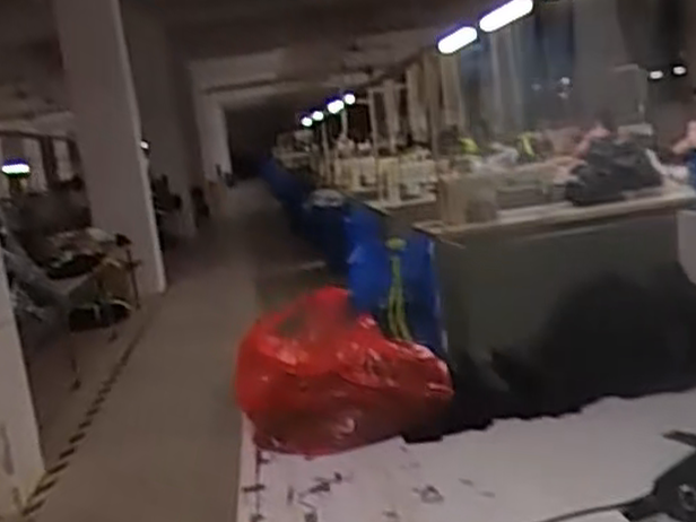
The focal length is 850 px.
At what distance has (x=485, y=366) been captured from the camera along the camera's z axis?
4.768 feet

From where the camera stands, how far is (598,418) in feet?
4.308

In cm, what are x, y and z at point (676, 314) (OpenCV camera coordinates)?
(56.0, 9.2, 145.8)

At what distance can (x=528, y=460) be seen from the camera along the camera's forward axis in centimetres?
116.8

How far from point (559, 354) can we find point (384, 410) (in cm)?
35.5

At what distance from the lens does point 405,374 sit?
1344 millimetres

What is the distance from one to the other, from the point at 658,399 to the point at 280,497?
0.615 metres

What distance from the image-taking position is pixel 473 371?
138.8 cm

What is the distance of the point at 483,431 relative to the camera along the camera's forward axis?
1.318m

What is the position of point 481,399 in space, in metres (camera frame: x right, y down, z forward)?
(0.213, 0.220, 1.348)

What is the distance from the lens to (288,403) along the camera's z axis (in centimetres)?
138.5

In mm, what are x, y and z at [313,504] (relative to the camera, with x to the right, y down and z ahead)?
(-46, 322, 1114)

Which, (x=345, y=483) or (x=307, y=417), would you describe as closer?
(x=345, y=483)

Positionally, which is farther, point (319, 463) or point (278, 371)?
point (278, 371)

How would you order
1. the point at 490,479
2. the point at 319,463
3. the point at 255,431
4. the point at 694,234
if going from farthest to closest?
the point at 694,234 → the point at 255,431 → the point at 319,463 → the point at 490,479

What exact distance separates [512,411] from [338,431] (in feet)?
0.909

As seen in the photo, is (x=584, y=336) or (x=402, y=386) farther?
(x=584, y=336)

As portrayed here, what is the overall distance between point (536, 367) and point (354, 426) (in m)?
0.347

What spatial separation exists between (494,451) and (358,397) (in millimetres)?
224

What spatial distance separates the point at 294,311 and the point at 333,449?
0.930 ft

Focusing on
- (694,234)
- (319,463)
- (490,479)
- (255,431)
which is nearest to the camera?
(490,479)

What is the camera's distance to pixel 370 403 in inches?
51.79

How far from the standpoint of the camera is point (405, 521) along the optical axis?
3.396 feet
